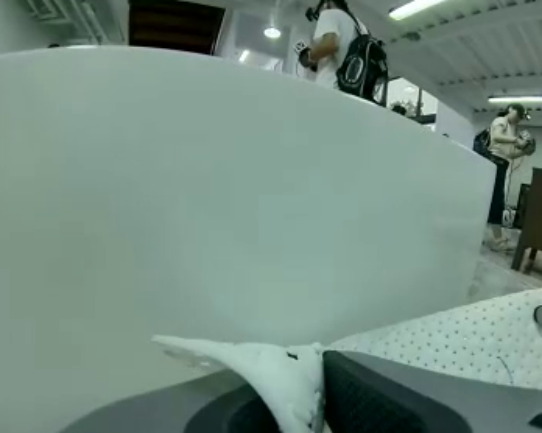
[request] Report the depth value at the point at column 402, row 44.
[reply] 3020mm
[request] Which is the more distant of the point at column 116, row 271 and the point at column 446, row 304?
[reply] the point at column 446, row 304
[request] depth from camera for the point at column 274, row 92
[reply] 254mm
